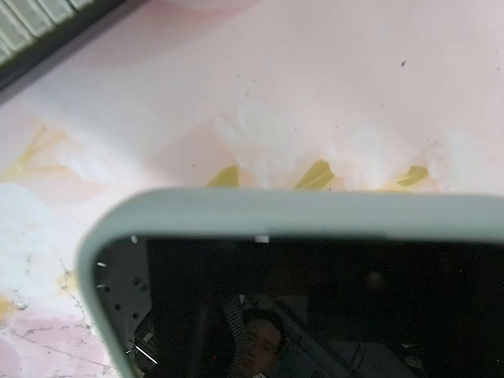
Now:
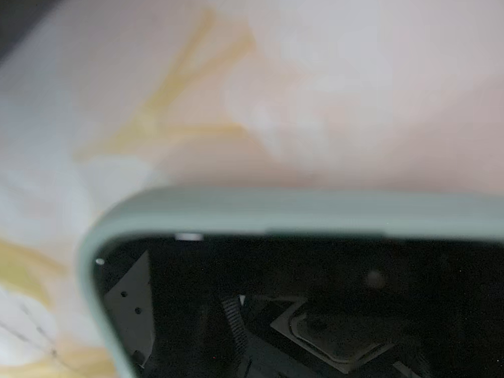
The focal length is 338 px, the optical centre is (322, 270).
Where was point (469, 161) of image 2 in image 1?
[175, 174]
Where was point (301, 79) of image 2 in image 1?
[90, 147]
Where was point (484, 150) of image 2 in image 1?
[180, 169]
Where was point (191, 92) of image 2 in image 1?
[39, 154]
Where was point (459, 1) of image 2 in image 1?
[147, 118]
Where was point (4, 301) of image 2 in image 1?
out of view
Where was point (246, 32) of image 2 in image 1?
[61, 131]
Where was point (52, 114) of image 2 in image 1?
out of view
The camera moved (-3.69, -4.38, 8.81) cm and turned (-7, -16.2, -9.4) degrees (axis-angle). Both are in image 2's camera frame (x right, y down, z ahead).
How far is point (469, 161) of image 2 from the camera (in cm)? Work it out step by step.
Same point in image 1: (175, 174)
Lens distortion: small, but non-square pixels can throw off triangulation
Estimated depth ≈ 5.7 cm
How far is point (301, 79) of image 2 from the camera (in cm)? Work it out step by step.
Same point in image 1: (90, 147)
Lens distortion: small, but non-square pixels can throw off triangulation
Estimated depth ≈ 4.9 cm
